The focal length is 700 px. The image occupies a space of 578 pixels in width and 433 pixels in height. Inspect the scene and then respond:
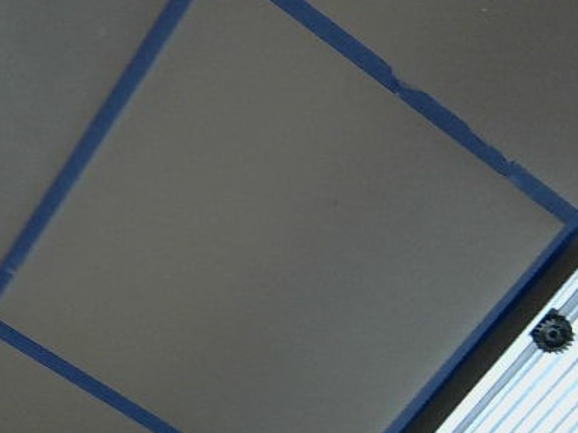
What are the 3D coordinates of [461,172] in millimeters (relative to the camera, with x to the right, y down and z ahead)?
(92, -23, 378)

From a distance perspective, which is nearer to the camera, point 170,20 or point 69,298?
point 170,20

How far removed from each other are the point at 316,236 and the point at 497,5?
0.15 meters

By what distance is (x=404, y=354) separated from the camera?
40.1cm

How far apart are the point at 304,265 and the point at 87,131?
0.449 ft

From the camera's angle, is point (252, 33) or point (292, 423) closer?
point (252, 33)

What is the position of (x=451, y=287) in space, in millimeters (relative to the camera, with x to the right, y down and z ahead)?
(91, 40, 393)

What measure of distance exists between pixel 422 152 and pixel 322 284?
90mm

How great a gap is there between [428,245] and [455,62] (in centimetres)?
9.7

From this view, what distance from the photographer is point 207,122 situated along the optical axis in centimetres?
37.2

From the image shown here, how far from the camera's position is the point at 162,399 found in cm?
40.7

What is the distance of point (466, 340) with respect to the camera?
15.73 inches

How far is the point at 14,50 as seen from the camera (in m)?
0.36

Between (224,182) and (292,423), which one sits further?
(292,423)

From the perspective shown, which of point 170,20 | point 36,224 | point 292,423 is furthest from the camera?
point 292,423

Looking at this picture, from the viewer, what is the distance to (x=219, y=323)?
39.7 cm

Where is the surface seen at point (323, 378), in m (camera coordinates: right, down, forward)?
(0.020, 0.095, 0.405)

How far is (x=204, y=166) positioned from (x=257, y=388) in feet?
0.44

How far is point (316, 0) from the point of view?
0.36 meters

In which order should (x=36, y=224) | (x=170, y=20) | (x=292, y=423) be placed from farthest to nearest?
(x=292, y=423), (x=36, y=224), (x=170, y=20)

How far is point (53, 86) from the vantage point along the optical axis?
36.7 cm

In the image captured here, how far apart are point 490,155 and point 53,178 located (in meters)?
0.23

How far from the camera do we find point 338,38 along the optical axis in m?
0.36
